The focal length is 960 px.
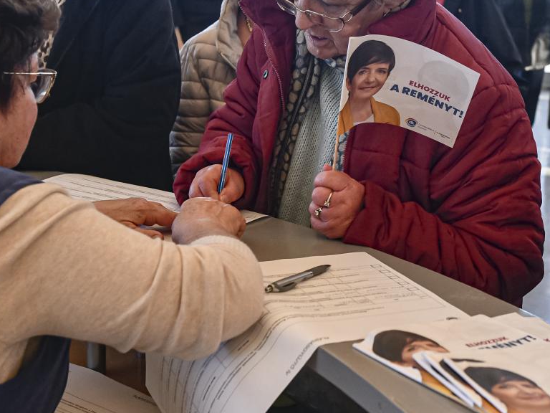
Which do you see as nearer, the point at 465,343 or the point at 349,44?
the point at 465,343

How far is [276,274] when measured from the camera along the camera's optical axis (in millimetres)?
1514

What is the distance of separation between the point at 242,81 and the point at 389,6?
0.50 meters

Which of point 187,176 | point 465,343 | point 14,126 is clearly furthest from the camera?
point 187,176

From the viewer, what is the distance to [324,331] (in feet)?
4.17

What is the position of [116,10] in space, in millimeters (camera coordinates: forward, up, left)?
(2582, 520, 417)

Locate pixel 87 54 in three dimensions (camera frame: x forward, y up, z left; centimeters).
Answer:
(258, 40, 49)

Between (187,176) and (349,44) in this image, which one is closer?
(349,44)

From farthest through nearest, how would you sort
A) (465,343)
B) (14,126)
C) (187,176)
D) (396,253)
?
(187,176), (396,253), (14,126), (465,343)

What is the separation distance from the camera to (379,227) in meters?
1.74

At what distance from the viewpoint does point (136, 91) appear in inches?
101

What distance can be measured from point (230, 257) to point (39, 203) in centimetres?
27

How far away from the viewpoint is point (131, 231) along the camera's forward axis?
1.26 m

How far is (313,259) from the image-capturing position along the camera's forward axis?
1.61 meters

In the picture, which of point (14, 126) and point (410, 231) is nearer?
point (14, 126)

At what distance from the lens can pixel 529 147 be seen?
1836mm

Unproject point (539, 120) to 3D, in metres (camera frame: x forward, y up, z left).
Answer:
(8.47, 0.78, -2.39)

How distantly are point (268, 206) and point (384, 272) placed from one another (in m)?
0.61

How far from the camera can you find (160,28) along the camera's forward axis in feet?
8.57

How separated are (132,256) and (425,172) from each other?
0.77 metres

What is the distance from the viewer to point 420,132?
1738mm

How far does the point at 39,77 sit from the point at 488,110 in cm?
81

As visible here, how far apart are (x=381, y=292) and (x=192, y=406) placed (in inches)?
12.6
